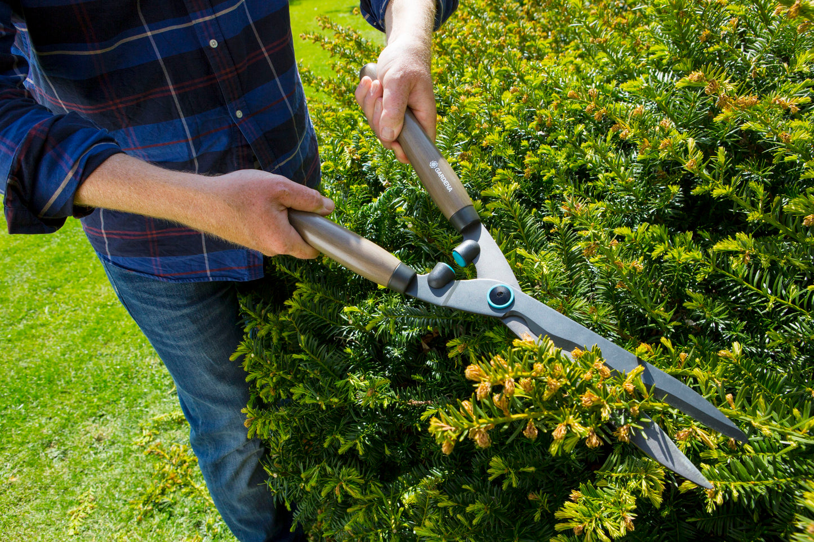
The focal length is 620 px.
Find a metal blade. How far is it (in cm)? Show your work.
Position in the image: (574, 339)
Endpoints: (420, 275), (744, 436)
Size in the image = √((744 - 420)² + (436 - 275)²) = 362 px
True size ≈ 32.7 cm
Depth = focal length × true size / size in the image = 620 × 32.7 / 362 = 56.0 cm
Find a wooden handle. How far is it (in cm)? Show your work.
Position in the image: (432, 169)
Endpoints: (367, 64), (468, 225)
Size in the image = √((468 - 367)² + (225 - 64)²) = 190 px
True size ≈ 20.5 cm
Depth = focal length × true size / size in the image = 620 × 20.5 / 190 = 66.9 cm
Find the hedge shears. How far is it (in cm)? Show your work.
Position in the image: (499, 295)
Endpoints: (292, 210), (744, 441)
Size in the image = √((744 - 292)² + (441 - 210)²) = 508 px
True size ≈ 50.7 cm
Depth = focal length × true size / size in the image = 620 × 50.7 / 508 = 61.9 cm
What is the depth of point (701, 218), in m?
0.66
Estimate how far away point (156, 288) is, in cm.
80.4
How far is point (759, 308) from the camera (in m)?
0.57
